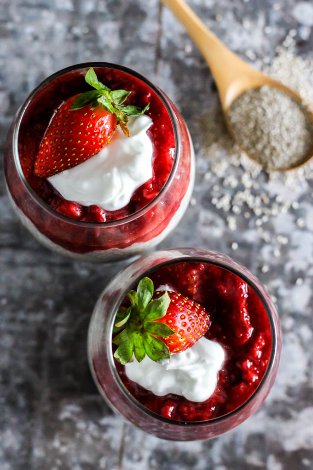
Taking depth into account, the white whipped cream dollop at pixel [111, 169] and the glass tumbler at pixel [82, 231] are three centimetres apart.
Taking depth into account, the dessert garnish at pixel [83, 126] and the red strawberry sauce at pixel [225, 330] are eleven centimetres apart.
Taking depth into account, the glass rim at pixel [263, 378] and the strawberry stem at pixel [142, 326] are six centimetres apart.
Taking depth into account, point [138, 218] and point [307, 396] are seventeen centimetres apart.
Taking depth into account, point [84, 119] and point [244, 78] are fifteen centimetres apart.
